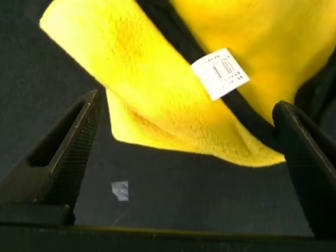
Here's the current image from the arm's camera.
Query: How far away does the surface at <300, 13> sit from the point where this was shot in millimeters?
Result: 142 millimeters
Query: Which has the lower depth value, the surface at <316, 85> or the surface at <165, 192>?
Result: The surface at <316, 85>
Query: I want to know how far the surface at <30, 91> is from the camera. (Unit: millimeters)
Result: 188 millimeters
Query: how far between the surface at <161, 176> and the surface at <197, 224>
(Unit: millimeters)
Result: 74 millimeters
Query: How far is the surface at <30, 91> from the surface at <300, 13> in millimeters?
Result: 209 millimeters
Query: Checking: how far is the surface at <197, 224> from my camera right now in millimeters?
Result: 246 millimeters
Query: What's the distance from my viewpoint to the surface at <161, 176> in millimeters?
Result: 220 millimeters
